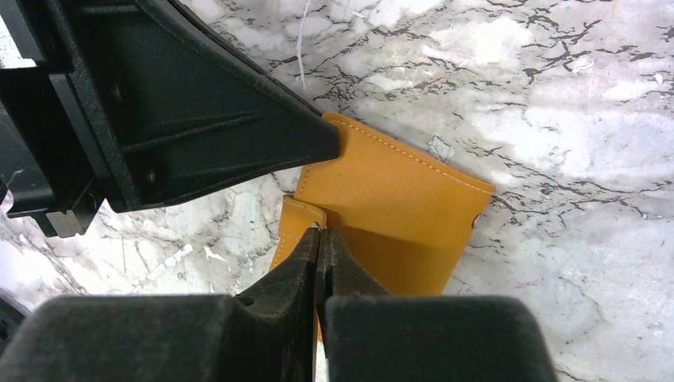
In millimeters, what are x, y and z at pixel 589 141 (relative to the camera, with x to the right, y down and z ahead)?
(89, -19, 122)

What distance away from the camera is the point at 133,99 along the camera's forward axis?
0.364ft

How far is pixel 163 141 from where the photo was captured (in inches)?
4.55

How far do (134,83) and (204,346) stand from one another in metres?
0.106

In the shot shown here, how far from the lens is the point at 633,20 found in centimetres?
11.1

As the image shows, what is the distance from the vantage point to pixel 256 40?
0.177 m

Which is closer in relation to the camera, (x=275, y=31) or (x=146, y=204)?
(x=146, y=204)

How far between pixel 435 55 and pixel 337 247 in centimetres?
8.8

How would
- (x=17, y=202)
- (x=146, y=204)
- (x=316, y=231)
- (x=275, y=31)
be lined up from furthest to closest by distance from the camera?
(x=275, y=31) → (x=316, y=231) → (x=146, y=204) → (x=17, y=202)

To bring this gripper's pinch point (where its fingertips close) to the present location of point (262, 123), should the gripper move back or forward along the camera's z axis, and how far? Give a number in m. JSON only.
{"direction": "back", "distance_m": 0.019}

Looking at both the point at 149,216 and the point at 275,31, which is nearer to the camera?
the point at 275,31

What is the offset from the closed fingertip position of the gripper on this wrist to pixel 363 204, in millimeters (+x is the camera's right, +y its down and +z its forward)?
(17, -13, 2)

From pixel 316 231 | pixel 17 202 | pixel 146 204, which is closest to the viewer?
pixel 17 202

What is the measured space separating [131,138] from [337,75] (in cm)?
9.1

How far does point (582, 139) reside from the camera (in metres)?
0.122

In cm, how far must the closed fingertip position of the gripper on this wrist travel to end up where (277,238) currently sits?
5.4

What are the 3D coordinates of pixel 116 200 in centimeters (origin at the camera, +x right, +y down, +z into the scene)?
(-7.5, 0.3, 11.5)

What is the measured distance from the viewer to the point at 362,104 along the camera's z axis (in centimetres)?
15.7

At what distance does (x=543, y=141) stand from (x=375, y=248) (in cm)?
7.9

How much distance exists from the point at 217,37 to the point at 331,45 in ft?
0.178

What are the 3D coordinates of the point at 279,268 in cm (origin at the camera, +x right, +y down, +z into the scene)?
(-1.7, 2.1, 9.7)

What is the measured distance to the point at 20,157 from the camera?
90 mm

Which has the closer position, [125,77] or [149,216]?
[125,77]

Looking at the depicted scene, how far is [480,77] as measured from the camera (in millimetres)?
134

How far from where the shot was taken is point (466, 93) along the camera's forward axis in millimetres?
137

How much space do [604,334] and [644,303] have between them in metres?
0.018

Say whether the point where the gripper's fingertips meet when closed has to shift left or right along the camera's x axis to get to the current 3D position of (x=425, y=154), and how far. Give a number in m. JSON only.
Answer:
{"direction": "right", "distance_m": 0.044}
